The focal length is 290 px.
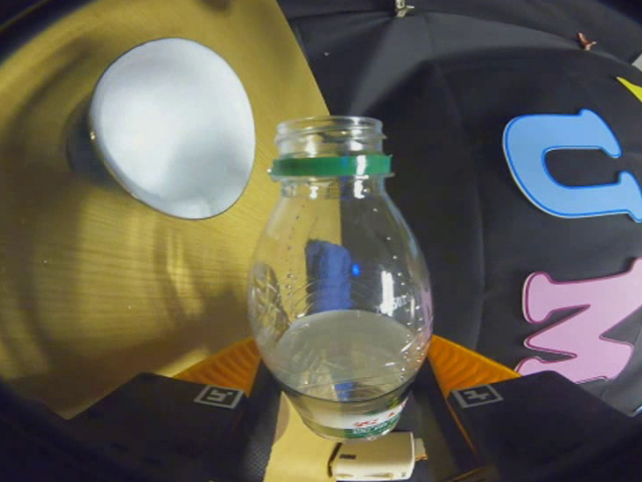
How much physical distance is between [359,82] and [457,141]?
0.922ft

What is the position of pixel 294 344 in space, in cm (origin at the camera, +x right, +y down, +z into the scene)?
(-0.9, 3.7, 8.8)

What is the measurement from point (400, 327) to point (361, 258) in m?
0.030

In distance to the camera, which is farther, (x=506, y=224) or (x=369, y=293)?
(x=506, y=224)

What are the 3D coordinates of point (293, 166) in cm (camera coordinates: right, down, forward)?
(-0.8, -2.4, 8.0)

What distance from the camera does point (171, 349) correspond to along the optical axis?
12.3 centimetres

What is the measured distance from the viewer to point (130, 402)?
6.2 cm

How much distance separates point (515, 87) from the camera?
0.533 m

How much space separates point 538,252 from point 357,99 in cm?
53.9

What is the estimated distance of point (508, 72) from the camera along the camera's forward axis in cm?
54.1

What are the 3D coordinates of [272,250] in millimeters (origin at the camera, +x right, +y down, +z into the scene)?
(-15, 3, 89)

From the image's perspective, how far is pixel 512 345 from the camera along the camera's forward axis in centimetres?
43.0

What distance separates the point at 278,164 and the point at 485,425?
0.106 meters

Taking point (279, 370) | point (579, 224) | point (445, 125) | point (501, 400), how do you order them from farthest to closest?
point (445, 125), point (579, 224), point (279, 370), point (501, 400)

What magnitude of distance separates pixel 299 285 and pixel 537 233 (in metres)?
0.584

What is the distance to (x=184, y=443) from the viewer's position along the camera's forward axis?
49 millimetres

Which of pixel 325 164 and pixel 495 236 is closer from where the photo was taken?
pixel 325 164

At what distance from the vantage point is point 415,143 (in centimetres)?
67.4

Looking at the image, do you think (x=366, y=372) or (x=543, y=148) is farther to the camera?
(x=543, y=148)

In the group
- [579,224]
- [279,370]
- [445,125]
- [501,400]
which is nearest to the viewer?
[501,400]

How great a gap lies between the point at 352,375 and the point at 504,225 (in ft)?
1.861

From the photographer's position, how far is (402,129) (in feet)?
2.291

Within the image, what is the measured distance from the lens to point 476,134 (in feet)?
1.927
